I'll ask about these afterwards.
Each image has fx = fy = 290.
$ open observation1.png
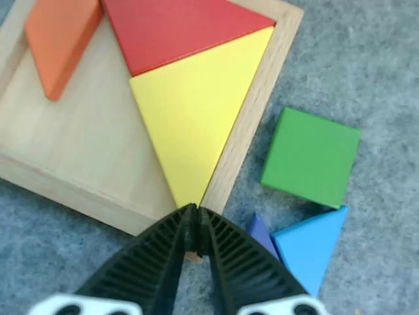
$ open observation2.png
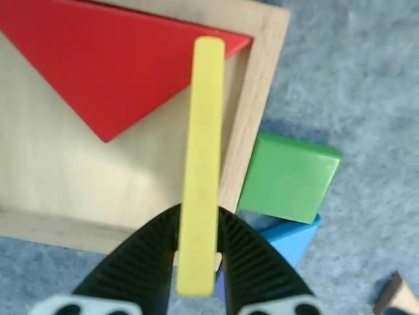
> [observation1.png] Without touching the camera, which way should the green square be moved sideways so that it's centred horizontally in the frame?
left
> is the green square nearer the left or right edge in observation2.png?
right
